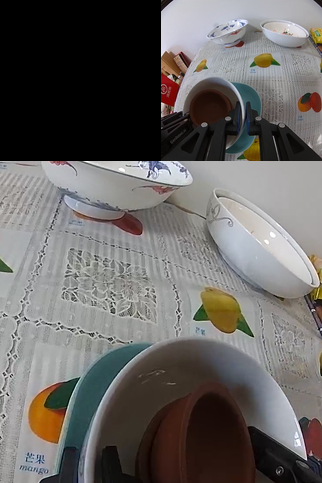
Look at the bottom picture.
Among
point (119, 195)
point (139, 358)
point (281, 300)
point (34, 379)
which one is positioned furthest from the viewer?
point (281, 300)

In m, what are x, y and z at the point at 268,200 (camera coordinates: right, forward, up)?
(0.209, 0.434, 0.231)

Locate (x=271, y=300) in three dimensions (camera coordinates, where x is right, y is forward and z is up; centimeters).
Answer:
(16.0, 36.3, 3.7)

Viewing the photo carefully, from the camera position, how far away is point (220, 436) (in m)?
0.126

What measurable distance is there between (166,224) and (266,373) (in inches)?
10.79

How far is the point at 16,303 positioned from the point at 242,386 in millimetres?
160

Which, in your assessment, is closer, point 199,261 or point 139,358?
point 139,358

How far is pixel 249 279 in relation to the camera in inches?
13.80

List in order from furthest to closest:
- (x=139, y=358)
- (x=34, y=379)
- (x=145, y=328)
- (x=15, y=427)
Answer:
(x=145, y=328) → (x=34, y=379) → (x=15, y=427) → (x=139, y=358)

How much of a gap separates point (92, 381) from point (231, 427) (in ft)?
0.247

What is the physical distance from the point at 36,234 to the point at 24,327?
0.366ft

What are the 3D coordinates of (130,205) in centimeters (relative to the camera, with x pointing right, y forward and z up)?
(-2.3, 25.6, 12.0)

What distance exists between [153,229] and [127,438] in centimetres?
27.6

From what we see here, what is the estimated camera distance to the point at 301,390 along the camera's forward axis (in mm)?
291

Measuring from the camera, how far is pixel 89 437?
80 millimetres

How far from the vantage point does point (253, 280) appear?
33.8 cm

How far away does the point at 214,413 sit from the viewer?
0.415 ft

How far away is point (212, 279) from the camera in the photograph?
31.4 centimetres

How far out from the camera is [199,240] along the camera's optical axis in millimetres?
373

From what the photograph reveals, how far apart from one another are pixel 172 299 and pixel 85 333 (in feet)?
0.312

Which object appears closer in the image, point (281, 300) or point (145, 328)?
point (145, 328)

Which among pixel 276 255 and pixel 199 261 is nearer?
pixel 199 261

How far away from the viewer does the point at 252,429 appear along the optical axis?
0.135 meters
